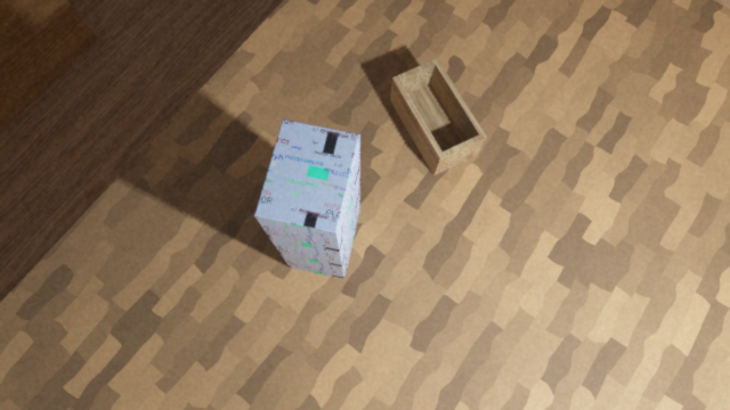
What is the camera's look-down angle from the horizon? 72°
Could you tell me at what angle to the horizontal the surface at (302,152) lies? 0°
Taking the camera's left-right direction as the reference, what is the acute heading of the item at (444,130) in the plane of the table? 63°
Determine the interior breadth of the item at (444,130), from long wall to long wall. 5.5 cm
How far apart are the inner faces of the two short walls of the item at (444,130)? 11.8 cm
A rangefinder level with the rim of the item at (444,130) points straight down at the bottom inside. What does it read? 5.3 cm
